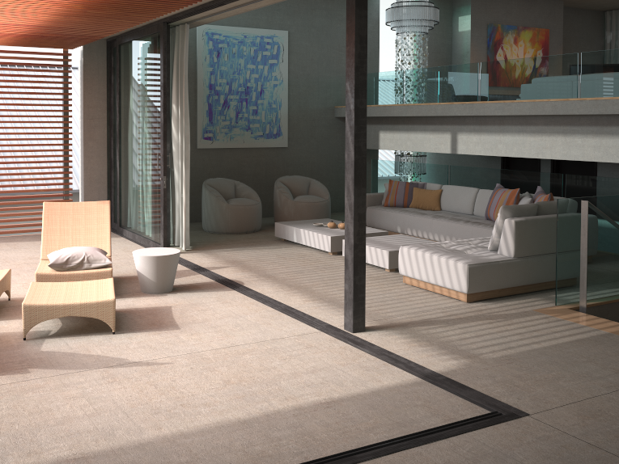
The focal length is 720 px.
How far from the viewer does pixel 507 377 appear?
4870 millimetres

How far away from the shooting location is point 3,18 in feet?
24.0

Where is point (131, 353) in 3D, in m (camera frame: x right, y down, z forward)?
(-1.29, 0.88, 5.28)

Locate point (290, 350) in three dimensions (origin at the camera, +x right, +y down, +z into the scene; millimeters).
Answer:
(-140, 866, 5417)

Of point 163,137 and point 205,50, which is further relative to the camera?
point 205,50

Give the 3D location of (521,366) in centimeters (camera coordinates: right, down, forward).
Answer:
(144, 91, 509)

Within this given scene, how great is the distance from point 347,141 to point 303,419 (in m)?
2.31

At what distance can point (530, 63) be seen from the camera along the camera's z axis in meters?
9.39

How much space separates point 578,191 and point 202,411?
7029 millimetres

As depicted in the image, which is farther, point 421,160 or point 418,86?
point 421,160

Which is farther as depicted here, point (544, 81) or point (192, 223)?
point (192, 223)

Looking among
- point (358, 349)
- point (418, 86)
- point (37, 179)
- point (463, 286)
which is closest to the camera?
point (358, 349)

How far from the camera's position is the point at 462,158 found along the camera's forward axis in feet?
43.0

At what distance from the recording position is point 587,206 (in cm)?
646

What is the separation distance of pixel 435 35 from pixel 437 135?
378cm

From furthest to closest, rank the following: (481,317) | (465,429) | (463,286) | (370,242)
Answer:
(370,242) > (463,286) > (481,317) > (465,429)

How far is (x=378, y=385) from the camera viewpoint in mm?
4740

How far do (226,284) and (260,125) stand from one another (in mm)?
5368

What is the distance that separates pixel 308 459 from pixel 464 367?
1.71 meters

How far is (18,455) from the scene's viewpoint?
3701 millimetres

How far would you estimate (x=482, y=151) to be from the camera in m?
10.4

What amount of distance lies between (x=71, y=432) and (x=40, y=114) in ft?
44.2

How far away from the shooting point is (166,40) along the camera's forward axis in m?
8.61
